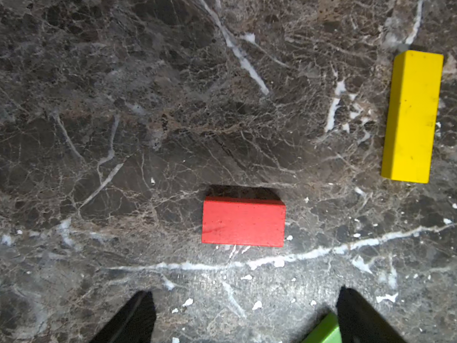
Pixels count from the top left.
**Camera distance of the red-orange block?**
180 millimetres

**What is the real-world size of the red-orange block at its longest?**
59 millimetres

